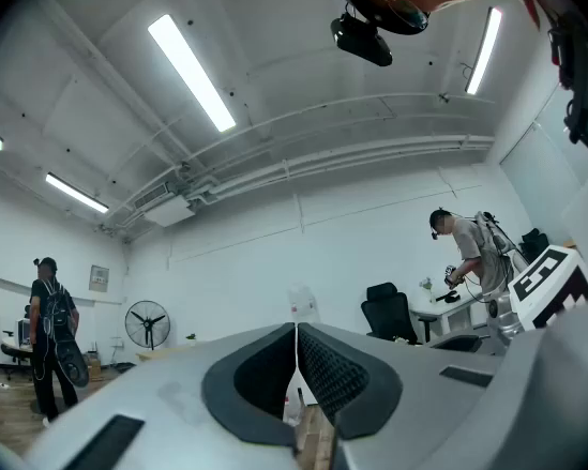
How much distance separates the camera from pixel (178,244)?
8.8 feet
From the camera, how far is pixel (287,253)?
7.0 feet
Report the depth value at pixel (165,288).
7.9 feet
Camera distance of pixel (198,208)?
9.1 feet
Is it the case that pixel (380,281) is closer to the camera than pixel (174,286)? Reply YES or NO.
YES
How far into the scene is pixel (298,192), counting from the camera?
8.1 feet
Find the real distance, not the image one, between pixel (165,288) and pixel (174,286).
0.8 feet
